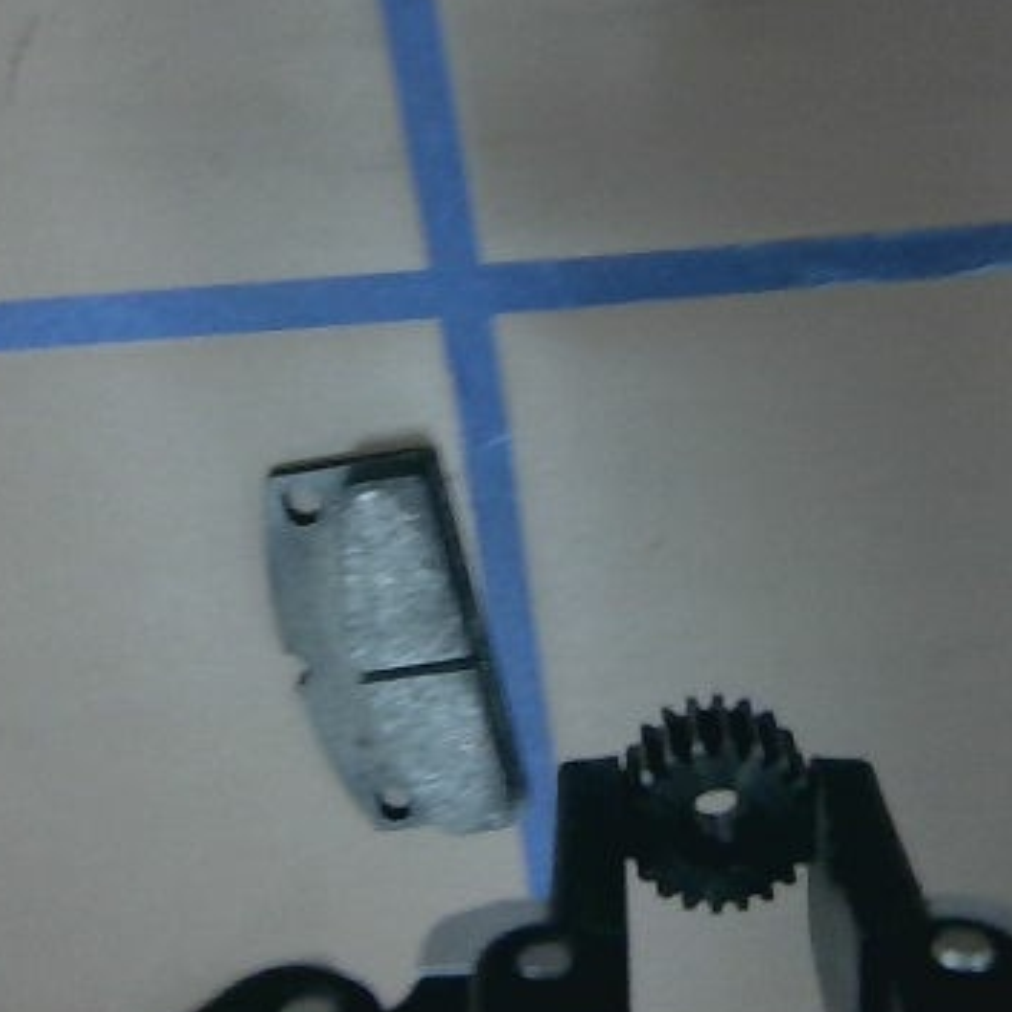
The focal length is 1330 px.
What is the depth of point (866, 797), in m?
0.146
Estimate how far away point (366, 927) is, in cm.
30.9
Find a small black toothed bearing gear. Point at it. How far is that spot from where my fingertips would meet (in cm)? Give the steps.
Where the fingertips would meet: at (714, 842), depth ≈ 16.0 cm
Small black toothed bearing gear: at (734, 763), depth ≈ 14.8 cm
Forward = object depth − fingertip depth = 14.8 − 16.0 = -1.2 cm
Right of the fingertips ≈ 0.1 cm
Down from the fingertips ≈ -1.3 cm
Distance = √(forward² + right² + down²) = √((-1.2)² + 0.1² + (-1.3)²) = 1.8 cm
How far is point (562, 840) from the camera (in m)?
0.137
